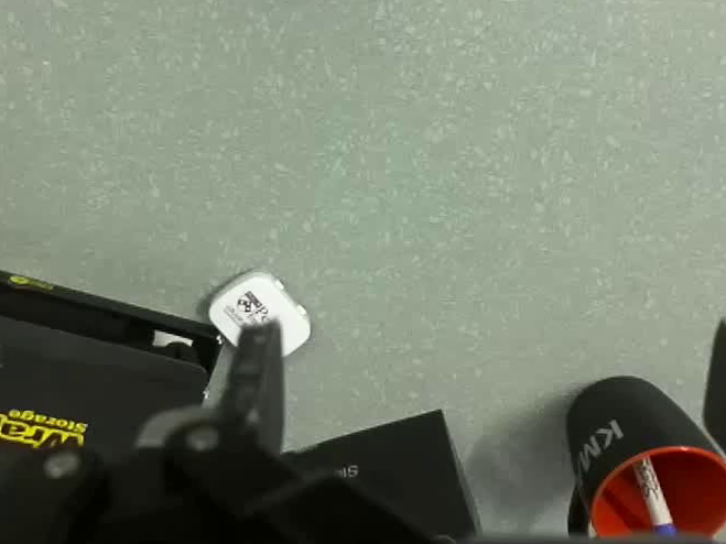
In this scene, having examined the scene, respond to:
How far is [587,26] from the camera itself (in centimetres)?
45.2

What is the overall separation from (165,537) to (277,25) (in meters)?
0.372

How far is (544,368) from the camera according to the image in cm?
55.9

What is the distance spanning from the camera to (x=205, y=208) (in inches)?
19.35

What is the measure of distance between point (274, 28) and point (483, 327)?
23.6 centimetres

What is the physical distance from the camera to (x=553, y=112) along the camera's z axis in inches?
18.69

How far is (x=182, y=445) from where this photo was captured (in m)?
0.113

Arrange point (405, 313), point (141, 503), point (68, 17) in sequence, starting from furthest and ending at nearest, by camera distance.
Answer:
point (405, 313) → point (68, 17) → point (141, 503)

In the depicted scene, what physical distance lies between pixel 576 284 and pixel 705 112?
129 millimetres

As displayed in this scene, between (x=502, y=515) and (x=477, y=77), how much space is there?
337 millimetres

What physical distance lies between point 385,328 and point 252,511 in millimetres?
445

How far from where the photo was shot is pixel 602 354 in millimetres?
556

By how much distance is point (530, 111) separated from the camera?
47.4 centimetres

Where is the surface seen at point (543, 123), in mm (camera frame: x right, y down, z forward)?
(106, -87, 477)

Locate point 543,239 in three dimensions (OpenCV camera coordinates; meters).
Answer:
(0.114, -0.021, 0.513)

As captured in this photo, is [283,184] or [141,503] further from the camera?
[283,184]

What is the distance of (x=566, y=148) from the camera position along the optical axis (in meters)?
0.486

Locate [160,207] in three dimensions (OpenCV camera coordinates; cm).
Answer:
(-12.4, -4.0, 49.0)

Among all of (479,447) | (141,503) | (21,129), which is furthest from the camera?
(479,447)

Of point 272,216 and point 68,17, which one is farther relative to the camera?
point 272,216

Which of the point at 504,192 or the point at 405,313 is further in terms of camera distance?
the point at 405,313

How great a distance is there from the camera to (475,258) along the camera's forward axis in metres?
0.517
